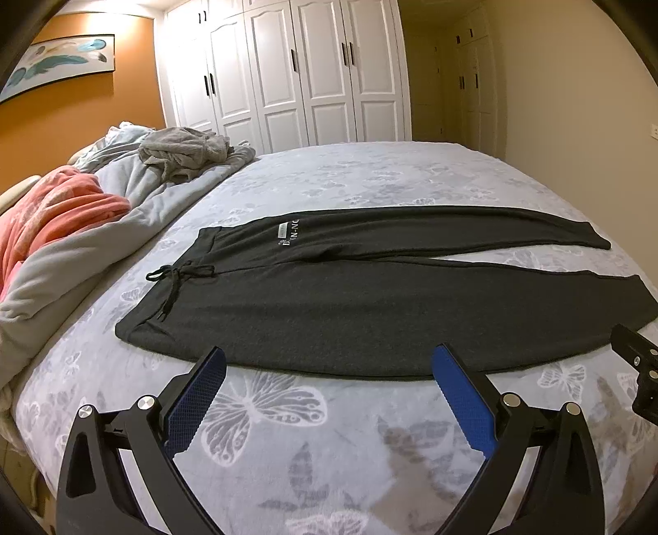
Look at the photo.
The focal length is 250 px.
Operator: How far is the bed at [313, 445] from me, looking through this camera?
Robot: 0.175 m.
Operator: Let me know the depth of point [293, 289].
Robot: 0.336 m.
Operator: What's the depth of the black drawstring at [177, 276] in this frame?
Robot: 0.386 m.
